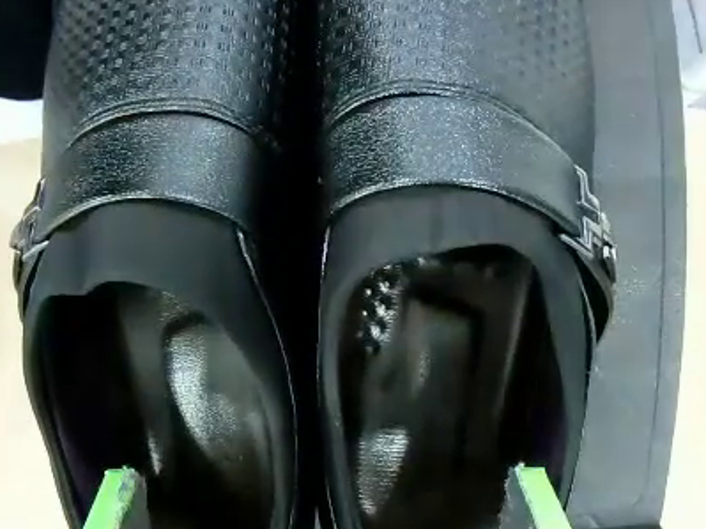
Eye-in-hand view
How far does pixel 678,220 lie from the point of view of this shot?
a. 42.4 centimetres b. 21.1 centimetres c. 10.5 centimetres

b

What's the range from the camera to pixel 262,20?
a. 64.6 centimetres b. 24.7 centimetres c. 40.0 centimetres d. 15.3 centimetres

d

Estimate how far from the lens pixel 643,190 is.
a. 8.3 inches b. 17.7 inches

a

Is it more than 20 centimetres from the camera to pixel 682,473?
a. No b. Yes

b

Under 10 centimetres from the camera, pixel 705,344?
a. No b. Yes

a

